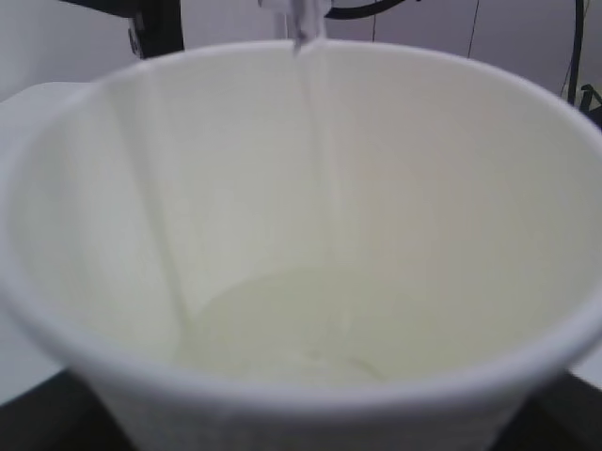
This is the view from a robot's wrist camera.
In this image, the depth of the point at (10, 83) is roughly 23 in.
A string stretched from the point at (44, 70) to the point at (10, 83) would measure 2 in.
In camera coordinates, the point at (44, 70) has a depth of 24 in.
